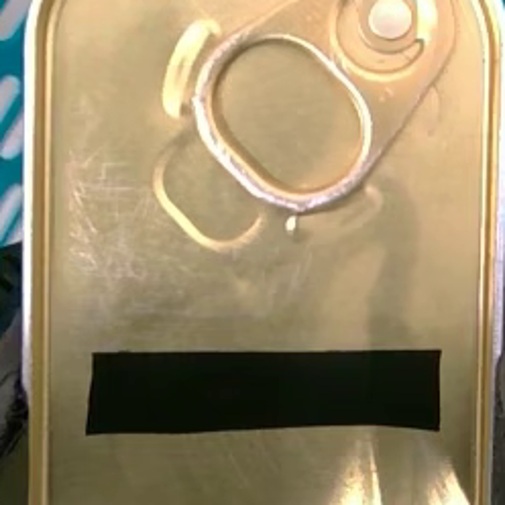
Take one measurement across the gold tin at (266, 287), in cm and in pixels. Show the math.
Real span ≈ 5.8 cm
Edges: (23, 285), (501, 289)
Apparent span = √((501 - 23)² + (289 - 285)²) = 478 px
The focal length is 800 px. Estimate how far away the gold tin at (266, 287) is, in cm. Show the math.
Depth = focal length × real span / apparent span = 800 × 5.8 / 478 = 9.7 cm
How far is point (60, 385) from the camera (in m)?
0.09
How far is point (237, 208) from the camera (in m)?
0.10
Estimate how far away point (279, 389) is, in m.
0.10
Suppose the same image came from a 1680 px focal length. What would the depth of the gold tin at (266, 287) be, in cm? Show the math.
Depth = focal length × real span / apparent span = 1680 × 5.8 / 478 = 20.4 cm
